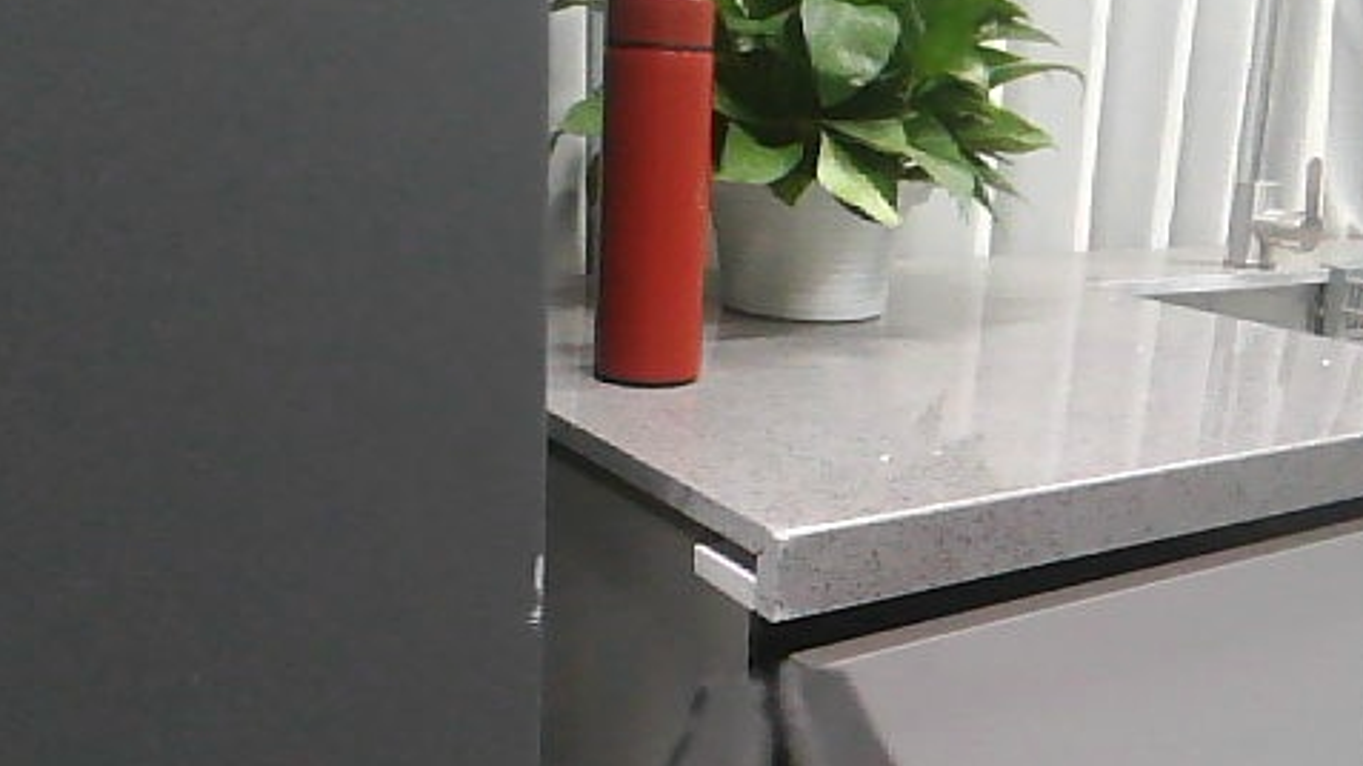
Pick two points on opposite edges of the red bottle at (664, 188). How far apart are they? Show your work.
Physical span ≈ 6.8 cm
Edge pixels: (603, 187), (706, 190)
Span in the image = √((706 − 603)² + (190 − 187)²) = 103 px
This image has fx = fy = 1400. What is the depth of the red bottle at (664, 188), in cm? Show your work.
Depth = focal length × physical span / span in the image = 1400 × 6.8 / 103 = 92.4 cm
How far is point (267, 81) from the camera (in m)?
0.45
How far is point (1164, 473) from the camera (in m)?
0.82
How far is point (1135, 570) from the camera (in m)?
0.82
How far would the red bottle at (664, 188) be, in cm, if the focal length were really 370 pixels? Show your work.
Depth = focal length × physical span / span in the image = 370 × 6.8 / 103 = 24.4 cm
